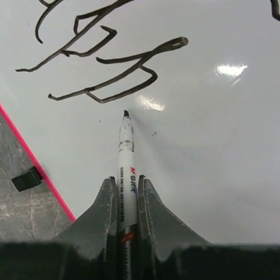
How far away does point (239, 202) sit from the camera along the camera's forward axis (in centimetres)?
17.9

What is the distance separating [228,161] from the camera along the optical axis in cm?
17.4

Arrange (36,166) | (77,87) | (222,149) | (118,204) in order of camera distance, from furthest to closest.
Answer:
(36,166) > (77,87) > (222,149) > (118,204)

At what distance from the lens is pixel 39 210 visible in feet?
0.901

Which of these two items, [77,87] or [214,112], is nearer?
[214,112]

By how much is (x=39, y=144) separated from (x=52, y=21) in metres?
0.093

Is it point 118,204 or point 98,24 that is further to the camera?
point 98,24

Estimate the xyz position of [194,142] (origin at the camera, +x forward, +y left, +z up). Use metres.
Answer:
(0.180, -0.031, -0.002)

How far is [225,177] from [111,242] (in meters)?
0.119

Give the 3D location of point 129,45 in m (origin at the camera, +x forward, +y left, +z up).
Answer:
(0.178, 0.006, 0.053)

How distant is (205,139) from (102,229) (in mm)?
107

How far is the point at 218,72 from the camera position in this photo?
16.0 centimetres

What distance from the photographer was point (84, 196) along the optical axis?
237 mm

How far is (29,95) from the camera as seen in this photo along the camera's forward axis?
0.747ft

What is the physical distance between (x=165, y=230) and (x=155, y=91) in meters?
0.111

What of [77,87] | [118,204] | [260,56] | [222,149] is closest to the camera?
[118,204]

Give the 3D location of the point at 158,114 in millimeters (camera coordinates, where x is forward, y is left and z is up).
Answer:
(184, -11, 15)

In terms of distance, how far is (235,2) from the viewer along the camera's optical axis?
14.6 cm

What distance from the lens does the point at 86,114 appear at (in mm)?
209

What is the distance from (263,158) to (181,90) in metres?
0.057

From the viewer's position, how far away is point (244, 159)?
0.555ft

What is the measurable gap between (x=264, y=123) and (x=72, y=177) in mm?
144

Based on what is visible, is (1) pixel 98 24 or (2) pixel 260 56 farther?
(1) pixel 98 24
